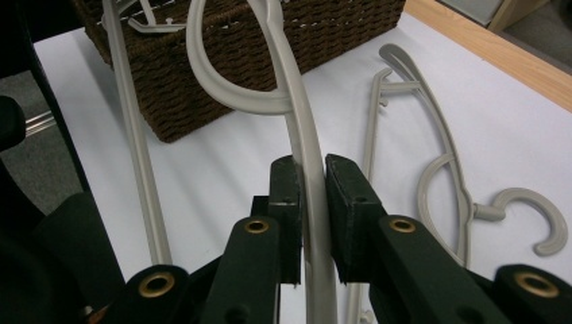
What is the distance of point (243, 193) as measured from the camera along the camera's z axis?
29.6 centimetres

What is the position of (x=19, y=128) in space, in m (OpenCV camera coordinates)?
(-0.326, -0.040, 0.357)

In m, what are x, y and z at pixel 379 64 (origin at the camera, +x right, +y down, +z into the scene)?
(0.127, -0.131, 0.394)

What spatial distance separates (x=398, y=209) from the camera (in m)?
0.283

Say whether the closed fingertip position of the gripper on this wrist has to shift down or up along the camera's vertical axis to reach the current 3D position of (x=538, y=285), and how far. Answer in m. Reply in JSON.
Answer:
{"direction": "down", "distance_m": 0.016}

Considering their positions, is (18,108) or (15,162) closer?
(18,108)

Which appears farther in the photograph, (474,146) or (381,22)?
(381,22)

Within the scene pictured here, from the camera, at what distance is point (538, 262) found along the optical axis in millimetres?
255

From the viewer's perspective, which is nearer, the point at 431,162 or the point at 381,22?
the point at 431,162

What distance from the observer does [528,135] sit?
32.6 cm

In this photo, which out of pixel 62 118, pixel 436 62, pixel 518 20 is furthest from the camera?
pixel 518 20

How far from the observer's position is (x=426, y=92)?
1.145ft

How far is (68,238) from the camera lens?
14.92 inches

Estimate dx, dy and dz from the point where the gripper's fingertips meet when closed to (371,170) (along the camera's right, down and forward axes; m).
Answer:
(0.081, 0.003, 0.193)

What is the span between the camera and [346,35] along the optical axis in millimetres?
376

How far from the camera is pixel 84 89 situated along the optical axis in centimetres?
38.0

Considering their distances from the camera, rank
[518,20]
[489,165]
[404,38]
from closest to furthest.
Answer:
[489,165] < [404,38] < [518,20]

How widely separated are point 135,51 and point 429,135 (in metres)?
0.304

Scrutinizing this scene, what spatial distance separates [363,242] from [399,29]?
443mm

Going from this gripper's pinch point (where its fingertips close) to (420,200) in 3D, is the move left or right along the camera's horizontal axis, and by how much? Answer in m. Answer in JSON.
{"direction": "right", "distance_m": 0.120}

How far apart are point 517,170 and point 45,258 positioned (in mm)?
533

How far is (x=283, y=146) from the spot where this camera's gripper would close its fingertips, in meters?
0.215

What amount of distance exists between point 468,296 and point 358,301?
0.215m

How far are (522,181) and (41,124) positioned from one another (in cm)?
144.1

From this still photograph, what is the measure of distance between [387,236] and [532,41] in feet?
5.828

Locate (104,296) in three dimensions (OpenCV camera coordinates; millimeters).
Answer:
(-215, 160, 347)

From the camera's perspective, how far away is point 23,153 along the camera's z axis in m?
1.048
